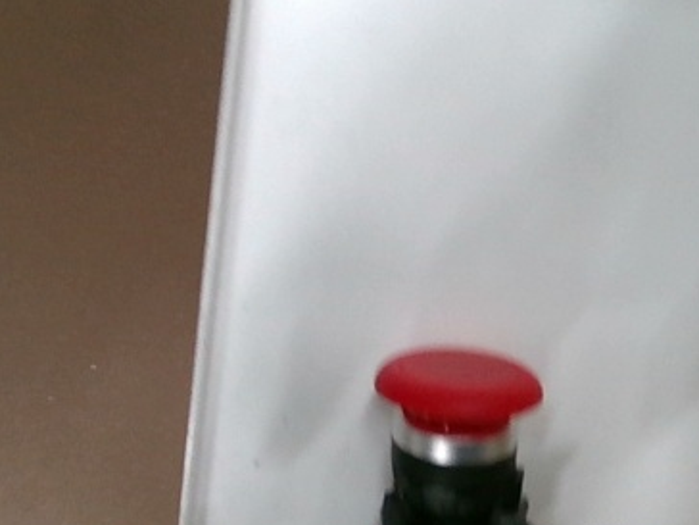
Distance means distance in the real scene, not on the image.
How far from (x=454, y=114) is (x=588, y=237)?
5.1 centimetres

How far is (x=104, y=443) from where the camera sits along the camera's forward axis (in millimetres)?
356

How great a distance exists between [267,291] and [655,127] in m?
0.116

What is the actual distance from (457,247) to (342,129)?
4.4cm

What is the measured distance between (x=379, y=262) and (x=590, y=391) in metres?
0.071

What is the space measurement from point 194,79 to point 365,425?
0.190 m

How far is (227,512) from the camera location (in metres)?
0.218

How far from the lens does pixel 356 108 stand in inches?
7.87

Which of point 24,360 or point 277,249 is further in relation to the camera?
point 24,360

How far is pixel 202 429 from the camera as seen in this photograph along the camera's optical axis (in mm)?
215

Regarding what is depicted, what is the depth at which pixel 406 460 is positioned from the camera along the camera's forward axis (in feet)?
0.602

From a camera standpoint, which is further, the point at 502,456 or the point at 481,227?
the point at 481,227

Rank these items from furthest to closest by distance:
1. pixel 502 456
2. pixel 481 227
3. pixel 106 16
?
pixel 106 16
pixel 481 227
pixel 502 456

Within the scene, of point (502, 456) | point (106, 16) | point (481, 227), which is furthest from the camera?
point (106, 16)

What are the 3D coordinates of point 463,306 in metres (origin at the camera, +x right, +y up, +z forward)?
(0.032, -0.012, 0.205)

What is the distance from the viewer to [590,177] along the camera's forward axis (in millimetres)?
201

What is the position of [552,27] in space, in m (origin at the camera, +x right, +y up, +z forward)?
(0.055, 0.063, 0.197)

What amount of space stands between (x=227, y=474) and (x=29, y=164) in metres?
0.194

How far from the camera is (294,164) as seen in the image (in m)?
0.202

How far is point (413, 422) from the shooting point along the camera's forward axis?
0.183m

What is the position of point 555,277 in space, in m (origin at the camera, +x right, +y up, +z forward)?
(0.058, -0.004, 0.204)

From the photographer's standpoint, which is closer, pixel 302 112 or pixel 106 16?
pixel 302 112

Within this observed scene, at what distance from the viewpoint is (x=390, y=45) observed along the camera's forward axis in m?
0.198
